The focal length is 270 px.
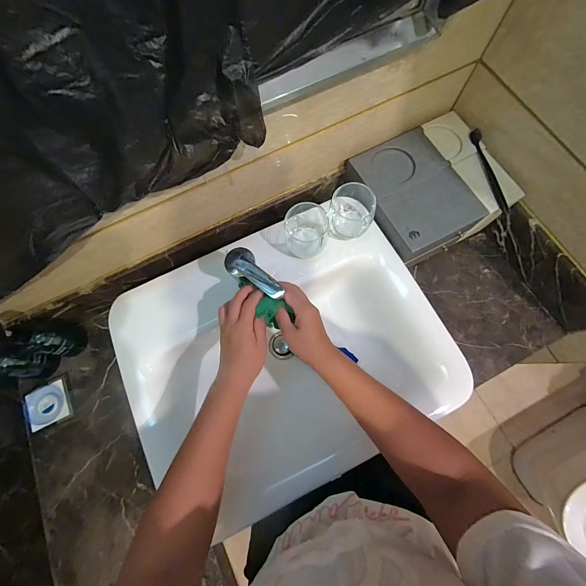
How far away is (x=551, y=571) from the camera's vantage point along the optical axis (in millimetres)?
188

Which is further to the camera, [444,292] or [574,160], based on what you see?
[444,292]

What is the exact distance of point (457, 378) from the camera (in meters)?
0.465

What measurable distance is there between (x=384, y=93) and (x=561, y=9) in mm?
240

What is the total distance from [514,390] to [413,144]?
1.202 meters

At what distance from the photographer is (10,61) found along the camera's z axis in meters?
0.189

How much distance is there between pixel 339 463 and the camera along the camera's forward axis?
473 mm

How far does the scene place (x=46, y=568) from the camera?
477mm

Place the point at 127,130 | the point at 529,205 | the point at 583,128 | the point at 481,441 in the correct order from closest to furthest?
the point at 127,130 → the point at 583,128 → the point at 529,205 → the point at 481,441

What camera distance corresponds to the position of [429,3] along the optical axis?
0.341 m

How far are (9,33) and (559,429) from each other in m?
1.707

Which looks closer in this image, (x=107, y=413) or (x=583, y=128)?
(x=583, y=128)

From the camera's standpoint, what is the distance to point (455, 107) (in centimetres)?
57.0

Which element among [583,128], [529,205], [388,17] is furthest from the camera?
[529,205]

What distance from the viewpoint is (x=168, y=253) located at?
0.538 meters

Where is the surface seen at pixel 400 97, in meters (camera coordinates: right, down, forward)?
(0.192, -0.349, 0.487)

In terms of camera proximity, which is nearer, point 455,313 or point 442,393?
point 442,393

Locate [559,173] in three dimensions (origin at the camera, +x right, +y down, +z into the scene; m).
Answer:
(0.452, -0.203, 0.464)

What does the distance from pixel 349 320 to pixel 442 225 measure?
0.818 ft

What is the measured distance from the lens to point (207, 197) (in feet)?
1.530

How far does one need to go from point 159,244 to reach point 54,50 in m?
0.336

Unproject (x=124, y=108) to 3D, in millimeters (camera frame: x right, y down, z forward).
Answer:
(-151, -166, 246)

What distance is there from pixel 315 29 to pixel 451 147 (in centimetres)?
38.0
